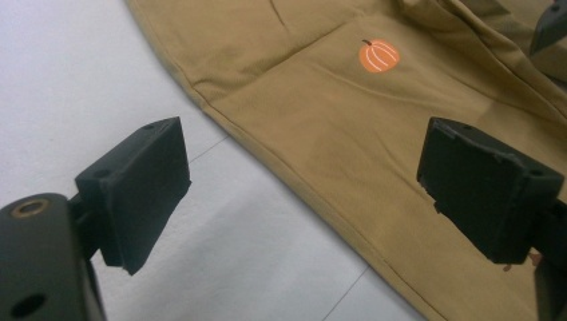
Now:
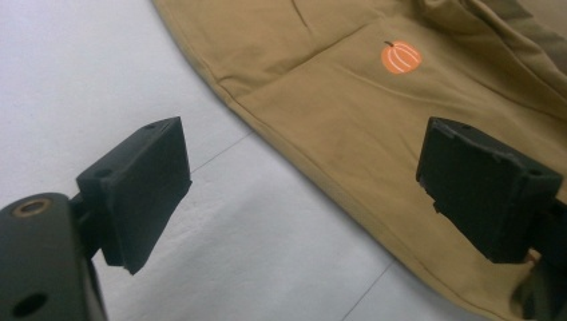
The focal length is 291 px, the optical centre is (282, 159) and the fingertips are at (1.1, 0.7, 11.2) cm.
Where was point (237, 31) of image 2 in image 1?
[213, 33]
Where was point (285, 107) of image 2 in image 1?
[261, 109]
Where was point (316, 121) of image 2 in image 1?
[292, 122]
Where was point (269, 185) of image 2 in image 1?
[245, 189]
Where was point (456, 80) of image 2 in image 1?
[435, 79]
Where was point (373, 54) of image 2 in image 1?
[351, 52]
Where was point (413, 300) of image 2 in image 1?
[387, 304]
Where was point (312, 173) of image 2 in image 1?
[286, 176]
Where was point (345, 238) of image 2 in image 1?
[320, 242]
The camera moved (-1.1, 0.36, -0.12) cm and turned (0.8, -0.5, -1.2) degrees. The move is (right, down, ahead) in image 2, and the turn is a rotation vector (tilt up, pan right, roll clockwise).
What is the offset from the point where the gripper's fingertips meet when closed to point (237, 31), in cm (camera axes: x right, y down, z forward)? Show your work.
Match in image 1: (213, 33)
Lens distortion: small
Corrected for the turn = (213, 33) rotated by (-0.8, 0.5, 1.2) degrees = (219, 37)
Shift in x = 219 - 237 = -18 px
Pixels from centre = 219 - 282 = -63 px
Depth = (focal length * move right - pixels from centre * move ahead) / shift = (291 * (-1.1) - (-63) * (-0.12)) / (-18) = (-320.1 - 7.56) / (-18) = -327.66 / (-18) = 18.2 cm
Right of the camera = (x - centre x) * depth / focal length = (237 - 282) * 18.2 / 291 = -2.8 cm
Down from the camera = (y - centre y) * depth / focal length = (31 - 159) * 18.2 / 291 = -8.0 cm
From the fingertips = (right, down, depth) - fingertips = (-2.8, -8.0, 18.2) - (1.1, 0.7, 11.2) = (-3.9, -8.7, 7.0) cm
Between the fingers? no
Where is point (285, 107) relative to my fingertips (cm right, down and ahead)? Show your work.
Match in image 1: (261, 109)
Lens distortion: small
Corrected for the turn = (261, 109) rotated by (-0.8, 0.5, 1.2) degrees = (265, 113)
Shift in x = 265 - 285 = -20 px
Pixels from centre = 265 - 282 = -17 px
Depth = (focal length * move right - pixels from centre * move ahead) / shift = (291 * (-1.1) - (-17) * (-0.12)) / (-20) = (-320.1 - 2.04) / (-20) = -322.14 / (-20) = 16.1 cm
Right of the camera = (x - centre x) * depth / focal length = (285 - 282) * 16.1 / 291 = 0.2 cm
Down from the camera = (y - centre y) * depth / focal length = (107 - 159) * 16.1 / 291 = -2.9 cm
From the fingertips = (right, down, depth) - fingertips = (0.2, -2.9, 16.1) - (1.1, 0.7, 11.2) = (-0.9, -3.6, 4.9) cm
Between the fingers? no
